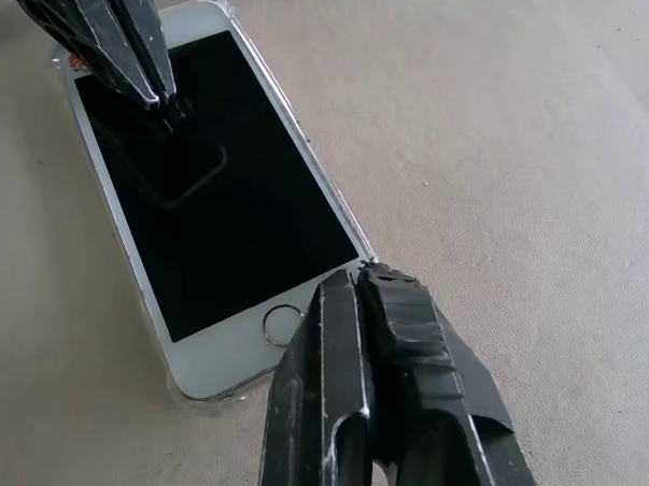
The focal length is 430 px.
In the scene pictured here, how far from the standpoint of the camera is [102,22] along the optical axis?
106mm

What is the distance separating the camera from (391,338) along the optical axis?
65 millimetres

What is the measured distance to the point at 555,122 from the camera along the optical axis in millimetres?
142

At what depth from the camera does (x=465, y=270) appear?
12.0 centimetres

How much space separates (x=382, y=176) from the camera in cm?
12.8

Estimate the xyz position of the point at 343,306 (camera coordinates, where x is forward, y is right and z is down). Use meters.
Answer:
(0.073, 0.003, 0.011)

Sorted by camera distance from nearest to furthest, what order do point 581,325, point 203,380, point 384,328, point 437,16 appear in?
point 384,328 < point 203,380 < point 581,325 < point 437,16

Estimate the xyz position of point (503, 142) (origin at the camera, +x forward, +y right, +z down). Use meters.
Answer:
(0.137, 0.057, -0.032)

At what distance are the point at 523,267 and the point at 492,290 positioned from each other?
0.012 m

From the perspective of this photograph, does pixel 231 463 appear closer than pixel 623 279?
Yes

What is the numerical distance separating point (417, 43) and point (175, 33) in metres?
0.081

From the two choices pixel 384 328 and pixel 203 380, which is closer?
pixel 384 328

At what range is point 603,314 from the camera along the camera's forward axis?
11.9cm

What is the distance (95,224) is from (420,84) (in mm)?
110

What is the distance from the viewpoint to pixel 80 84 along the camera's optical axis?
0.390 feet

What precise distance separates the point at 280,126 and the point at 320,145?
0.015 m

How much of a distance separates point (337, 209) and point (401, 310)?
4.7 cm

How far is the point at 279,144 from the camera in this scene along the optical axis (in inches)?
4.68

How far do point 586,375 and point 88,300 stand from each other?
132mm

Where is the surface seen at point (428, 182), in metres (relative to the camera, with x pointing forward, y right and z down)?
(0.129, 0.031, -0.018)

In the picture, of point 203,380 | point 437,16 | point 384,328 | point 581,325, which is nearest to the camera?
point 384,328

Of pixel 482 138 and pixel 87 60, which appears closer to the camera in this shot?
pixel 87 60

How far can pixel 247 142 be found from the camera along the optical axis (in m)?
0.118
